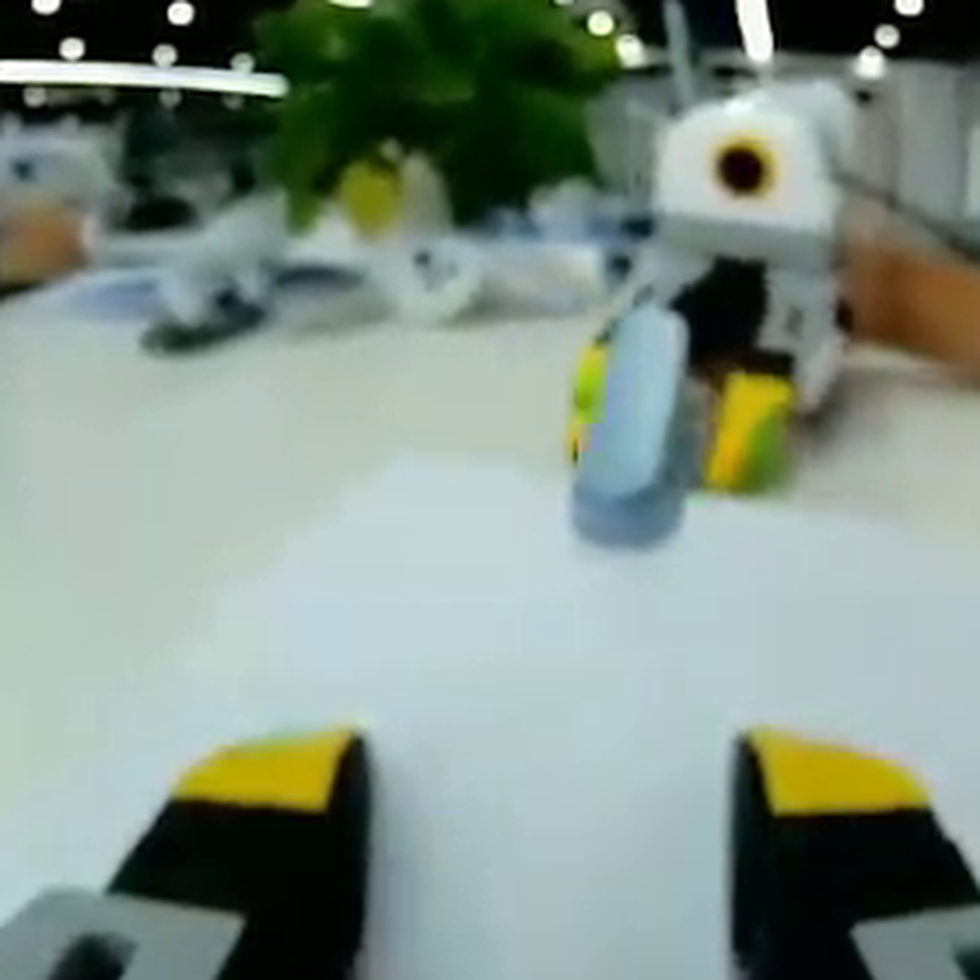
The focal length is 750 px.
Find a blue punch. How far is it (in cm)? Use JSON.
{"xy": [642, 446], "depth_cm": 19.4}
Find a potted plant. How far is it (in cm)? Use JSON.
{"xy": [456, 85], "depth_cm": 46.5}
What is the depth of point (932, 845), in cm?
7.1
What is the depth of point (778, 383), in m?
0.24
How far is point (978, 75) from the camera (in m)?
5.16
